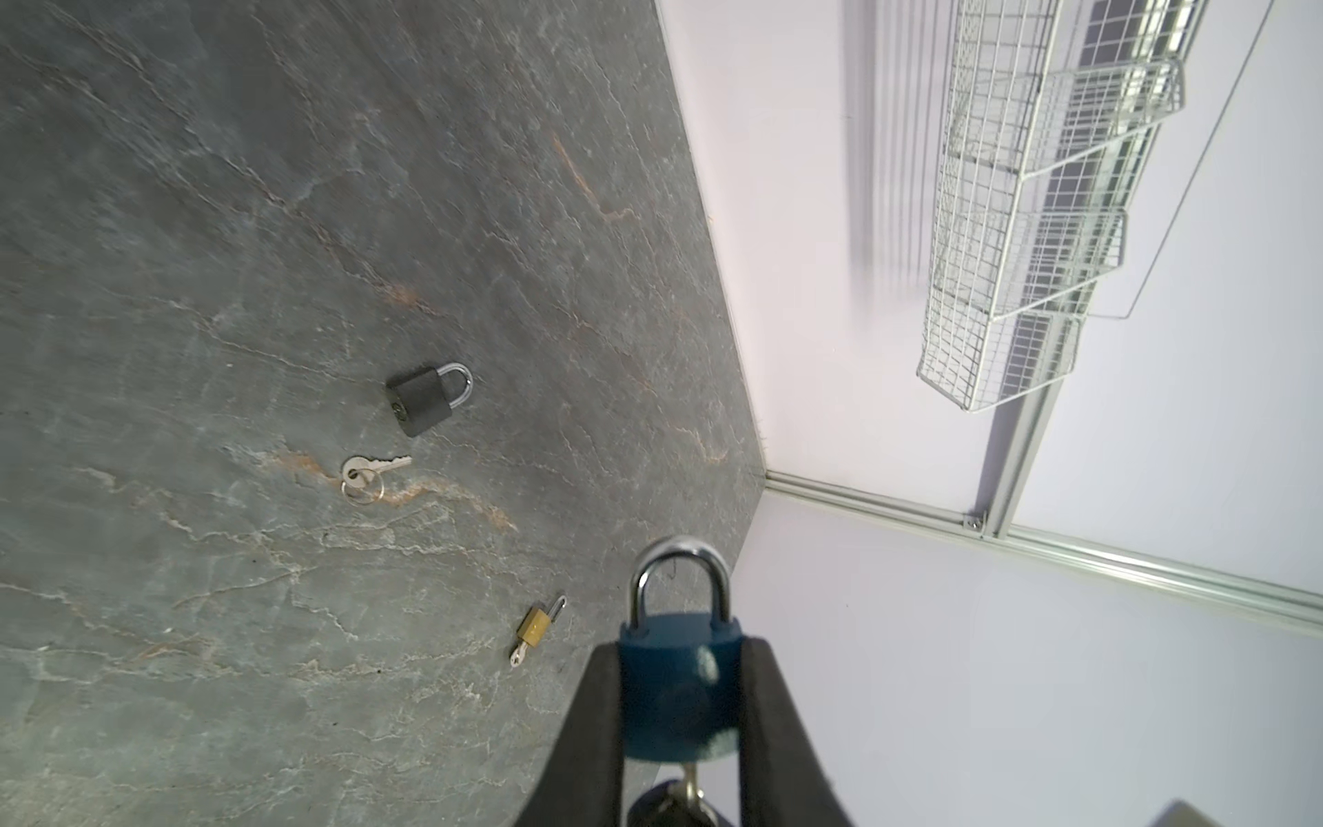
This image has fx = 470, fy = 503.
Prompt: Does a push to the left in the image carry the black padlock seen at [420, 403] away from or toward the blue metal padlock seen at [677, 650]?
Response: away from

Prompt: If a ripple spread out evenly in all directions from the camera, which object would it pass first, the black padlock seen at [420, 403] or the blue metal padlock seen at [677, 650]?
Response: the blue metal padlock

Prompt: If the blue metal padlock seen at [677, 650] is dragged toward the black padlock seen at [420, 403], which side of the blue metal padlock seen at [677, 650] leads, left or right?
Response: left

